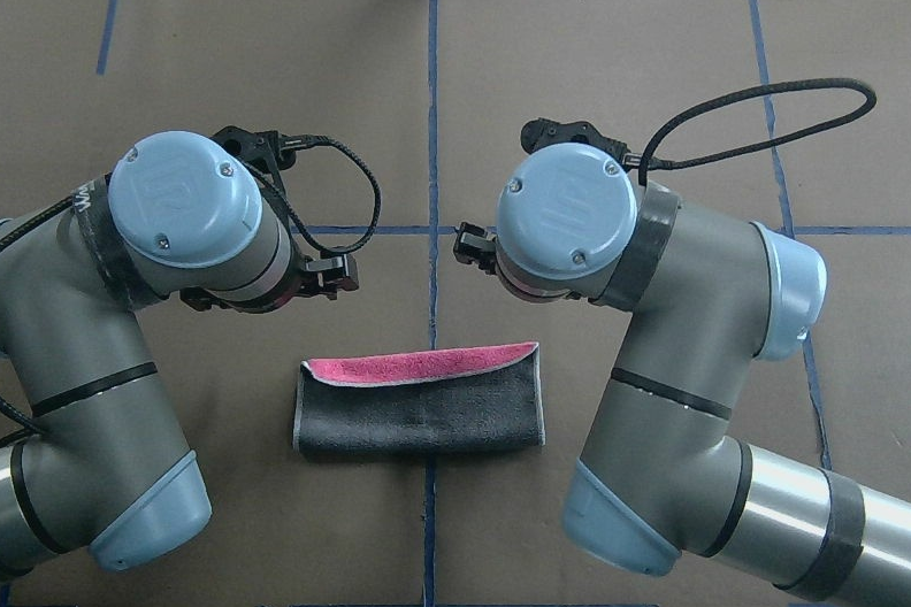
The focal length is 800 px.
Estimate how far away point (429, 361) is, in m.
0.82
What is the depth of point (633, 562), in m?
0.46
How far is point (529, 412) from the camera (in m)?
0.81
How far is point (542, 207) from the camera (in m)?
0.45
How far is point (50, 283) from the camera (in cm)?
46.3
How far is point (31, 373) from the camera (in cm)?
46.8
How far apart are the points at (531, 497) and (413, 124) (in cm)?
45.0
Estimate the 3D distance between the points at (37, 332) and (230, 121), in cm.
53.9
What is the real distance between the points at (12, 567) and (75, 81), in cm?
68.8
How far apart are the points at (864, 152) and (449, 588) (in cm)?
68.3
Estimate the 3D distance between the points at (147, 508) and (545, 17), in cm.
78.1
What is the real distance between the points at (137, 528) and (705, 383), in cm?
34.0
